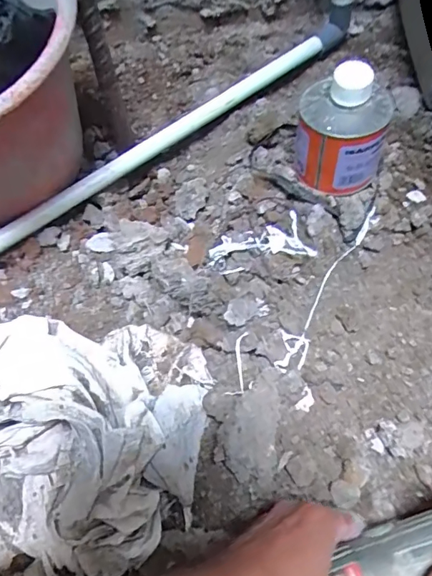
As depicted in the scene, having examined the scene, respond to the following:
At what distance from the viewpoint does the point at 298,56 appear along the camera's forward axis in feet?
2.13

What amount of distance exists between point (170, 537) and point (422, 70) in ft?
2.05

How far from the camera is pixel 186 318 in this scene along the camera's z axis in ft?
1.62

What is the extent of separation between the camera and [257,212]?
0.54 meters

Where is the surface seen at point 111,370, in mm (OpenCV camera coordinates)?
(-88, 70, 389)

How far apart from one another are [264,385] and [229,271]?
15.2cm

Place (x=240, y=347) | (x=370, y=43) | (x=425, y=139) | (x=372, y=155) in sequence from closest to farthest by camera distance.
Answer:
(x=240, y=347), (x=372, y=155), (x=425, y=139), (x=370, y=43)

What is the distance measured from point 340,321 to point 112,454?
273 millimetres

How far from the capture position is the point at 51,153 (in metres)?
0.48

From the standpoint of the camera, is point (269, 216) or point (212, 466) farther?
point (269, 216)

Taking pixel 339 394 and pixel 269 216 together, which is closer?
pixel 339 394

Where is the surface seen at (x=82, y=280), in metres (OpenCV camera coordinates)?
(-0.155, -0.009, 0.531)

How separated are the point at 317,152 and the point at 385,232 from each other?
0.12m

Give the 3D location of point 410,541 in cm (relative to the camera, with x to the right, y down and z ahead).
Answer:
(13.6, 17.7, 32.0)

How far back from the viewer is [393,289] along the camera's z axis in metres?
0.51

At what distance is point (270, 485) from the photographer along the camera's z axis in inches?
15.24

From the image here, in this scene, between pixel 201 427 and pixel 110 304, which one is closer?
pixel 201 427

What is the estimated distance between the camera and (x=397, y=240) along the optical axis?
528mm

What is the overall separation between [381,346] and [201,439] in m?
0.21

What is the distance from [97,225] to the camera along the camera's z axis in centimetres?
56.1

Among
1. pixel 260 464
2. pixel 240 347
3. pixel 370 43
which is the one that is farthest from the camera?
pixel 370 43

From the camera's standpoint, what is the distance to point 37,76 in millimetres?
376

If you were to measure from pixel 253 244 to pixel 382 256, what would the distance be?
0.495 ft
